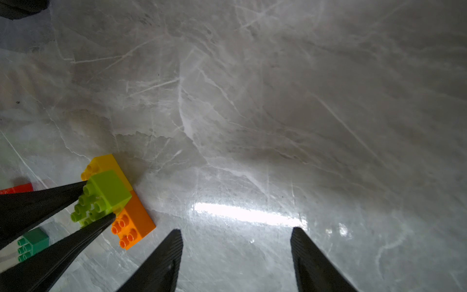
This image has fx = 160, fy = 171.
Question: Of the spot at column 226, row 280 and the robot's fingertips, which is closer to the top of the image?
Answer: The robot's fingertips are nearer the top of the image than the spot at column 226, row 280.

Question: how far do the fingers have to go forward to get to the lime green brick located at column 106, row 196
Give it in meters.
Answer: Around 0.042m to go.

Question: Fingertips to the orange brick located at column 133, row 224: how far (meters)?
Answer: I'd put it at 0.129m.

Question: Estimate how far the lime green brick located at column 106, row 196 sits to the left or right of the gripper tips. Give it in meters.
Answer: Approximately 0.108m to the left.

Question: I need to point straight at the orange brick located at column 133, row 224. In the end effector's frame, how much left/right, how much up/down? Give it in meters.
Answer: Move the gripper 0.103m to the left and 0.056m down.

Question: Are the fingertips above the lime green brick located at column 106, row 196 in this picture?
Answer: No.

